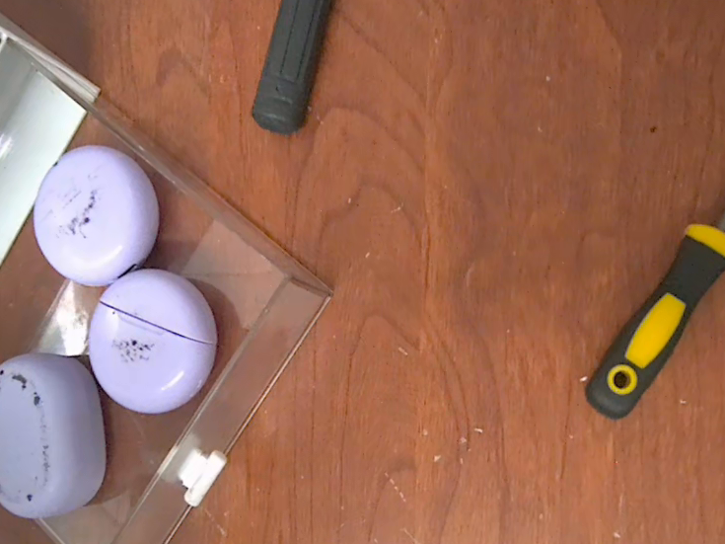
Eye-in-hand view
**Would the round lavender case at pixel (99, 213) sit on the right once the photo is rotated through 180 degrees?**
yes

**If the round lavender case at pixel (99, 213) were knocked straight sideways toward the farther of the photo's left and right edges, which edge would it head for, right or left?**
right

